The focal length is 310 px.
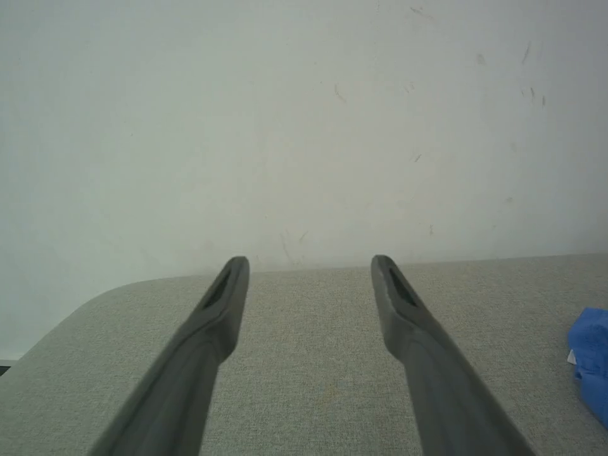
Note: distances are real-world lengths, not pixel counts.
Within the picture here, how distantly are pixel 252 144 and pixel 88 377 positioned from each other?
36.8 cm

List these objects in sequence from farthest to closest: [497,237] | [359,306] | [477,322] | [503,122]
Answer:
[497,237], [503,122], [359,306], [477,322]

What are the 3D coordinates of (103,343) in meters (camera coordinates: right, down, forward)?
(-0.227, 0.131, 0.361)

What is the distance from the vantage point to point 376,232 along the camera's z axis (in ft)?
1.830

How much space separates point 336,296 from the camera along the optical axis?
36.8cm

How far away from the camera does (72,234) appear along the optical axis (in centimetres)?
64.3

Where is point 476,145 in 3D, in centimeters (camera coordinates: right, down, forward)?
(26.8, -12.8, 46.4)

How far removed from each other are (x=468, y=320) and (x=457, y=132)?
29.8 cm

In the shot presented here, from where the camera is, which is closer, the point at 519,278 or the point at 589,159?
the point at 519,278

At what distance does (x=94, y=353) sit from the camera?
1.138 ft

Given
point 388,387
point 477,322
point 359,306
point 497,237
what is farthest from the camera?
point 497,237

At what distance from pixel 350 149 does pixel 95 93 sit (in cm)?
42.0

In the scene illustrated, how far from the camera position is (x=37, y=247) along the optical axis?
0.671m

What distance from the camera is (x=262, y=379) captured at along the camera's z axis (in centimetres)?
26.9

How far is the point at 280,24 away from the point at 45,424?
1.692 ft

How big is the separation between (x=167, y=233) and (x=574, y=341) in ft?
2.024

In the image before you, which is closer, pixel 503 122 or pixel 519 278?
pixel 519 278

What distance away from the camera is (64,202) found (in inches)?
23.97

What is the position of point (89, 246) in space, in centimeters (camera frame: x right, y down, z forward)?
(-43.9, 3.7, 65.2)

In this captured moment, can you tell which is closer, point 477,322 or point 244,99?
point 477,322

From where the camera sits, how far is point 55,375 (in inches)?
12.82

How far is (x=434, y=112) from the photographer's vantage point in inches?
17.73

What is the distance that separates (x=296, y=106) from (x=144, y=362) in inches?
15.17
